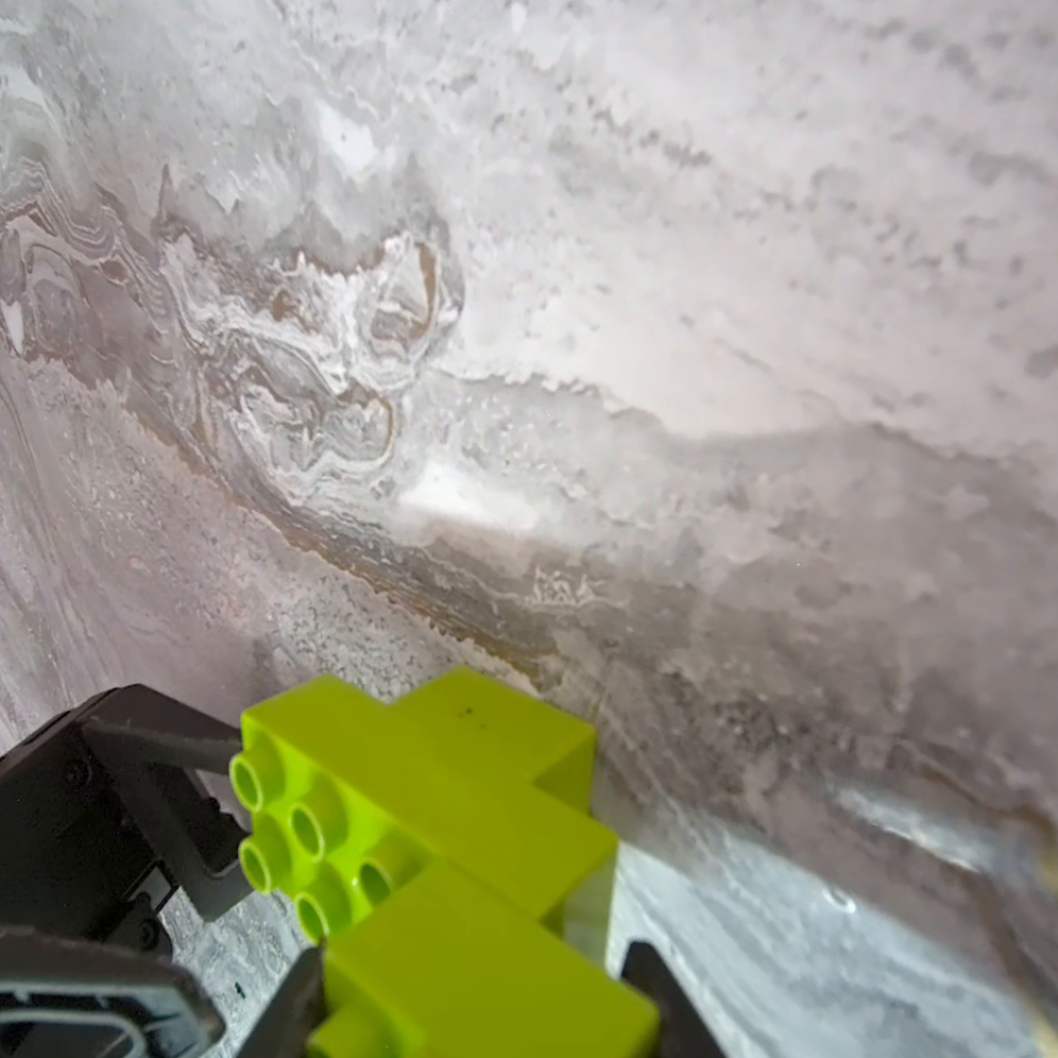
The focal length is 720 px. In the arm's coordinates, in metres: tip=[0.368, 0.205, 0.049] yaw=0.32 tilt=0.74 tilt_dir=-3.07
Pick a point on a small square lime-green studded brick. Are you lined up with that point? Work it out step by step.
Small square lime-green studded brick: at (449, 978)
Going straight down, the gripper lands at: (624, 842)
Error right in the image ~ 0.007 m, after correcting for the viewing angle (in raw pixels, the point is left of the landing spot)
Error up in the image ~ 0.016 m, after correcting for the viewing angle (in raw pixels, the point is below the landing spot)
Image right, in the arm's axes = (cos(yaw), sin(yaw)) = (cos(0.32), sin(0.32)) = (0.949, 0.315)
Image up, in the arm's axes = (-sin(yaw), cos(yaw)) = (-0.315, 0.949)
Move = error right * image right + error up * image up = 0.007 * (0.949, 0.315) + 0.016 * (-0.315, 0.949) = (0.002, 0.017) m
New position = tip + move = (0.368, 0.205) + (0.002, 0.017) = (0.370, 0.222) m
Distance to move = sqrt(0.002**2 + 0.017**2) = 0.017 m
Lined up (within 0.02 m)? 0.017 < 0.02, so yes
